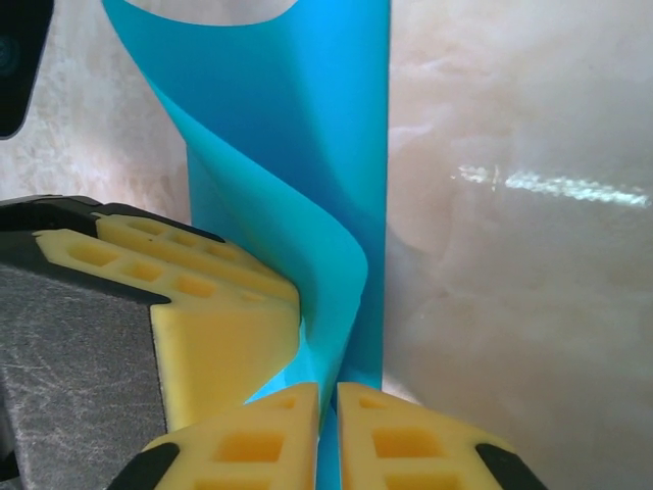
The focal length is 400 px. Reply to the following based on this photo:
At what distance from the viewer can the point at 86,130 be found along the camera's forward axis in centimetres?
23.3

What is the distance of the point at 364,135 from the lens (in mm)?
94

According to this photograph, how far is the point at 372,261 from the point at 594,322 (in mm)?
47

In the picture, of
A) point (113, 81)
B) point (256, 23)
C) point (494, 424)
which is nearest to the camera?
point (494, 424)

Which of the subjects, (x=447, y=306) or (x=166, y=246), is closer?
(x=447, y=306)

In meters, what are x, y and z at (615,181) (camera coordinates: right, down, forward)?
(0.046, -0.011, 0.064)

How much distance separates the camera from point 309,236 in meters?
0.104

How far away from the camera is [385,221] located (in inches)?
3.75

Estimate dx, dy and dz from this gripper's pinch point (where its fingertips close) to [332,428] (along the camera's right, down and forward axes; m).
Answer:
(0.001, 0.015, 0.019)

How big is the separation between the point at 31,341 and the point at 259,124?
7.6cm

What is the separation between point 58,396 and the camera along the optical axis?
0.244 ft

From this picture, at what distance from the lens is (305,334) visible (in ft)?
0.368

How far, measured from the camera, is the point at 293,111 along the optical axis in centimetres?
10.6

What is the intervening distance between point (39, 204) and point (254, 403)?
0.291ft

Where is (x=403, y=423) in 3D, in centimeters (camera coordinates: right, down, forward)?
(1.3, 3.1, 7.0)

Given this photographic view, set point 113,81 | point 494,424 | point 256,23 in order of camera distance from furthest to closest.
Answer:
1. point 113,81
2. point 256,23
3. point 494,424

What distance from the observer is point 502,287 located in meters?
0.079

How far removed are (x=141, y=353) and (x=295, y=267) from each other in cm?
4.7

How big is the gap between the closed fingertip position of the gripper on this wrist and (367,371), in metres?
0.015

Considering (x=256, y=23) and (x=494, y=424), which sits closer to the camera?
(x=494, y=424)

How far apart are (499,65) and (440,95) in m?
0.012

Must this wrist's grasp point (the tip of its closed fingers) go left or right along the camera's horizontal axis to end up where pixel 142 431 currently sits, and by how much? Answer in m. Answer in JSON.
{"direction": "left", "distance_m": 0.036}

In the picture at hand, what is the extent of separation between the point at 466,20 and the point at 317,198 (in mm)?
51

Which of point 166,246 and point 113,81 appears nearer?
point 166,246

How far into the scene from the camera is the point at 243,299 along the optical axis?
9.7 cm

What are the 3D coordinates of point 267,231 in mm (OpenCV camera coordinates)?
(-17, -5, 115)

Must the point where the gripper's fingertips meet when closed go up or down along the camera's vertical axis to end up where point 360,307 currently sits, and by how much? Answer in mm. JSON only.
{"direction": "up", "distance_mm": 21}
